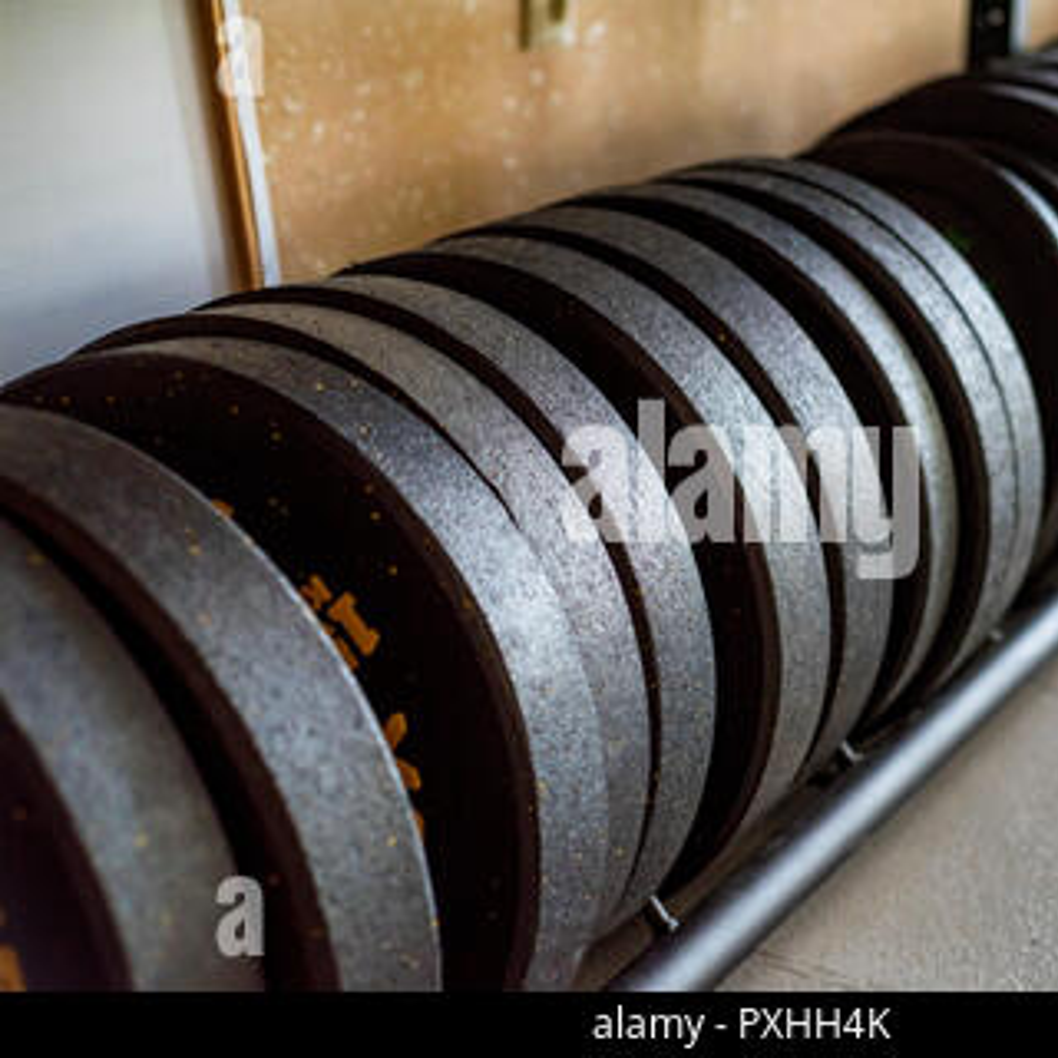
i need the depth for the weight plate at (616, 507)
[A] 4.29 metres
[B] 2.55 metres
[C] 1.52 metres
[C] 1.52 metres
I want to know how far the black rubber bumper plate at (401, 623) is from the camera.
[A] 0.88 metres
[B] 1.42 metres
[B] 1.42 metres
